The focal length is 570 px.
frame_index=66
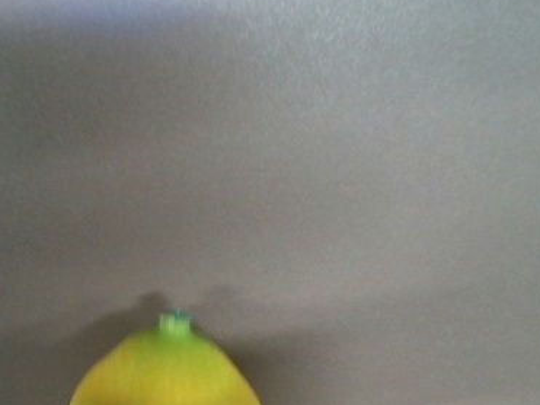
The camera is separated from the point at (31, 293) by one hundred fifty-four millimetres.
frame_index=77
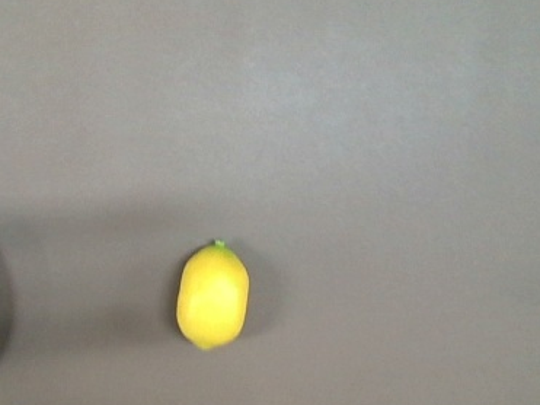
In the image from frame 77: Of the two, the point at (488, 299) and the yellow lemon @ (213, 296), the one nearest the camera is the yellow lemon @ (213, 296).
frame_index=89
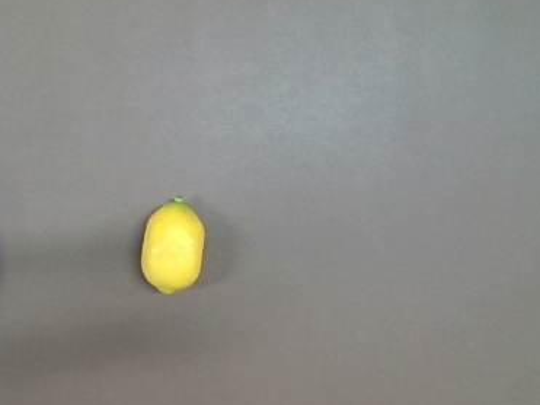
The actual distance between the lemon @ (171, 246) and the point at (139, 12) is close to two hundred twenty-eight millimetres.
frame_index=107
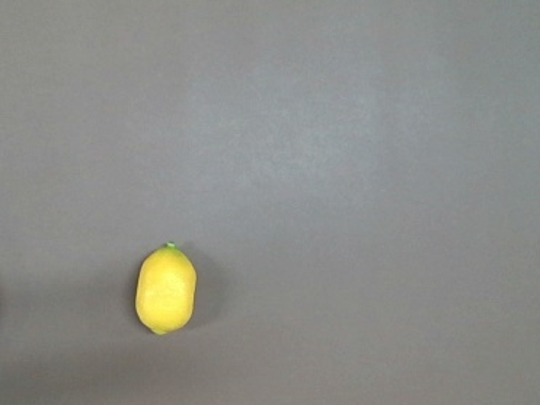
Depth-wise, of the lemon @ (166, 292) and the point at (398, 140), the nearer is the lemon @ (166, 292).
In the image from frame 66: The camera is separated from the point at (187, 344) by one hundred fifty millimetres.
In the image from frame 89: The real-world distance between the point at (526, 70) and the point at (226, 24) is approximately two hundred ninety-four millimetres.
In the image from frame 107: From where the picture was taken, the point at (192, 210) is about five hundred ninety millimetres away.
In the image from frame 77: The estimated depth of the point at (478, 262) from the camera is five hundred twenty-one millimetres.
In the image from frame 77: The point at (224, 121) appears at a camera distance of four hundred ninety millimetres.
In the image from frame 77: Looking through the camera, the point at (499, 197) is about five hundred seventeen millimetres away.
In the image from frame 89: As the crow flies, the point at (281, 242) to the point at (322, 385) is one hundred sixty millimetres.
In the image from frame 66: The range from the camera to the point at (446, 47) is one hundred fifty-four millimetres.
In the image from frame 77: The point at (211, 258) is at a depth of four hundred fifty-six millimetres.
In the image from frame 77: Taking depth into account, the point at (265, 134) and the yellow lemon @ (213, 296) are one hundred forty-eight millimetres apart.
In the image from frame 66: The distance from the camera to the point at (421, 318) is one hundred seventy-six millimetres.
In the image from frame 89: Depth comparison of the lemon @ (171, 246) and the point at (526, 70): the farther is the point at (526, 70).
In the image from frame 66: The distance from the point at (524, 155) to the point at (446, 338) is fifty-nine millimetres.
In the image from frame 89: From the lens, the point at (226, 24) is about five hundred fifty-seven millimetres away.
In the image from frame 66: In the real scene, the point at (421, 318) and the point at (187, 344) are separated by seventy-four millimetres, point to point.
